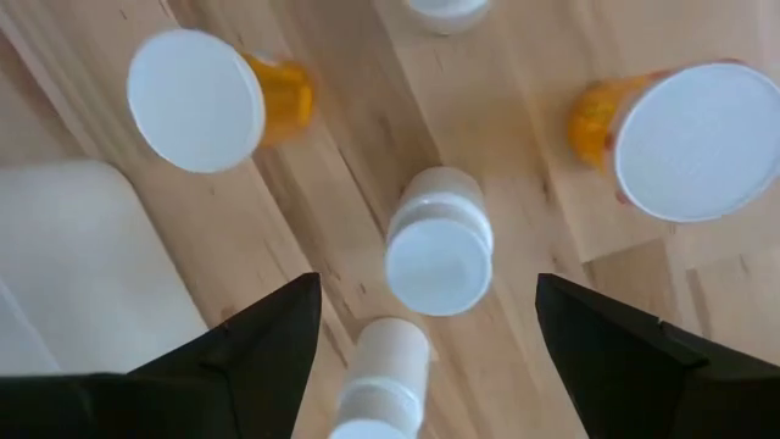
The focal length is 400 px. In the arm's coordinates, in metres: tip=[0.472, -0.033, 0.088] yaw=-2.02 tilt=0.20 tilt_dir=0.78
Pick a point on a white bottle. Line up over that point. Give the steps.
White bottle: pixel (439, 245)
Going straight down, the gripper lands at: (439, 259)
Error right in the picture ≈ 0.000 m
Error up in the picture ≈ 0.005 m
Picture right, in the arm's axes = (cos(yaw), sin(yaw)) = (cos(-2.02), sin(-2.02)) = (-0.434, -0.901)
Picture up, in the arm's axes = (-sin(yaw), cos(yaw)) = (0.901, -0.434)
Move = error right × picture right + error up × picture up = 0.000 × (-0.434, -0.901) + 0.005 × (0.901, -0.434) = (0.005, -0.002) m
New position = tip + move = (0.472, -0.033) + (0.005, -0.002) = (0.477, -0.035) m
Length of the move = √(0.005² + (-0.002)²) = 0.005 m
Lined up already (within 0.02 m)? 0.005 < 0.02, so yes
